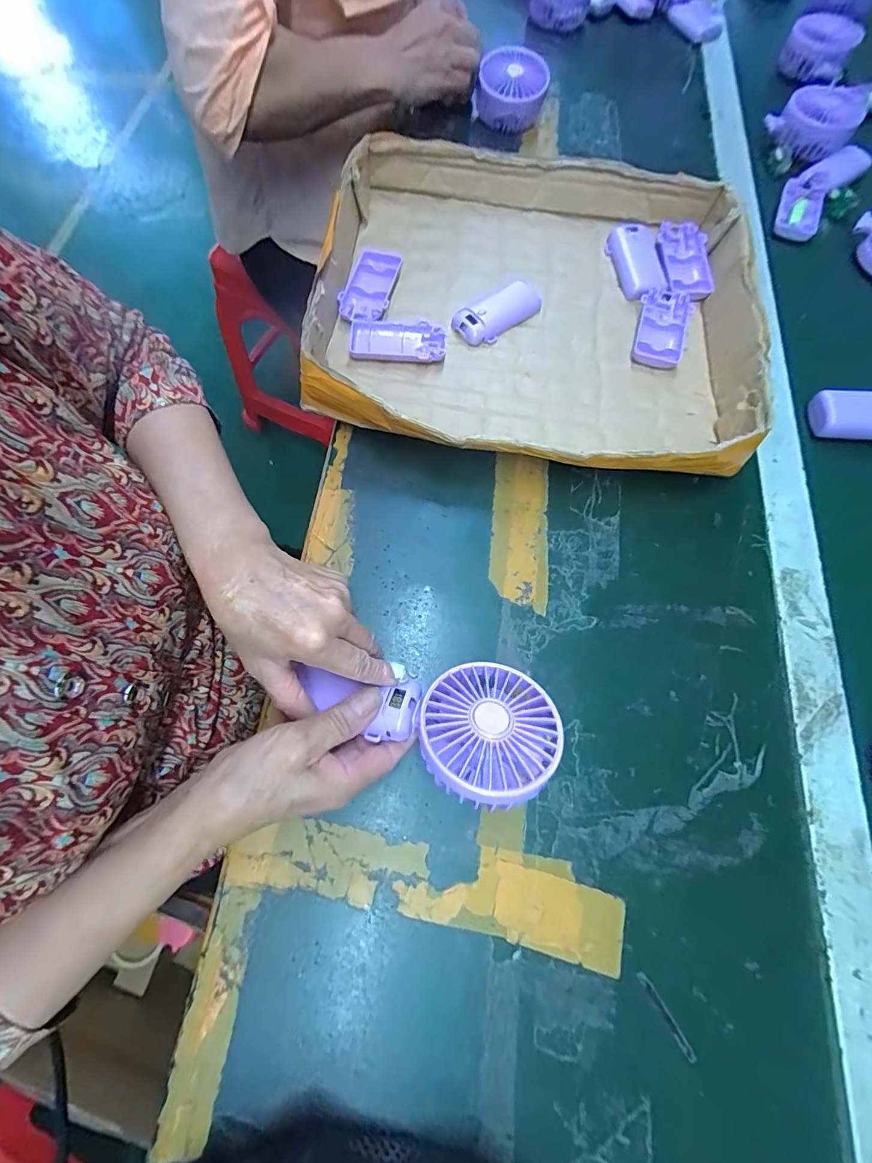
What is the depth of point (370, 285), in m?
0.454
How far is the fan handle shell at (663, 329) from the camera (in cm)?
45.4
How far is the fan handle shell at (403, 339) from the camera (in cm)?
44.2
